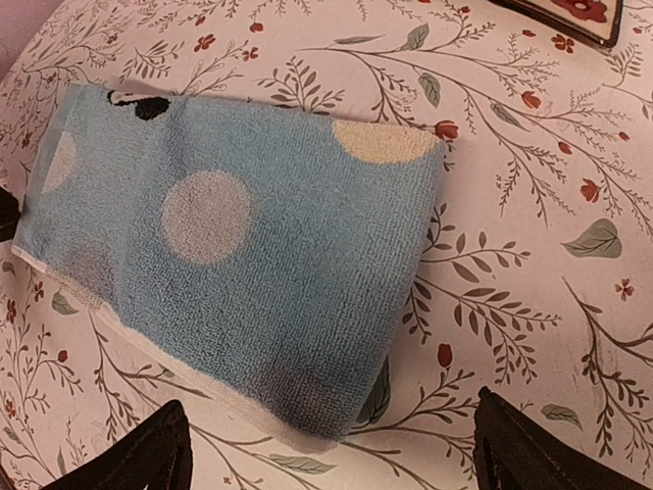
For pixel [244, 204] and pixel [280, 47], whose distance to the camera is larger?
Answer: Pixel [280, 47]
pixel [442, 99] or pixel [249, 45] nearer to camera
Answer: Pixel [442, 99]
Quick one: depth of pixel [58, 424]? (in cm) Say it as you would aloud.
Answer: Sixteen centimetres
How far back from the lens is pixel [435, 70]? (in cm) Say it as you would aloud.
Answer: Sixteen centimetres
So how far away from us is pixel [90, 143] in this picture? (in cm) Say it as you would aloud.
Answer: Seventeen centimetres
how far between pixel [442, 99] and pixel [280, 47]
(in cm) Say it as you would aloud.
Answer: Ten centimetres
